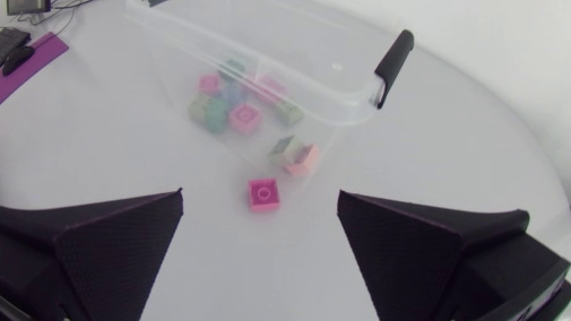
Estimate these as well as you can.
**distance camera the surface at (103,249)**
About 4.9 centimeters

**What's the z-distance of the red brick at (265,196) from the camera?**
About 28.5 centimeters

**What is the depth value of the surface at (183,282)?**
About 23.2 centimeters

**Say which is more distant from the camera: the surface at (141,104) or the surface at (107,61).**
The surface at (107,61)

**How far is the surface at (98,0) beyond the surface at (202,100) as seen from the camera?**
About 34.3 centimeters

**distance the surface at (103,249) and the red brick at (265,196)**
About 23.7 centimeters

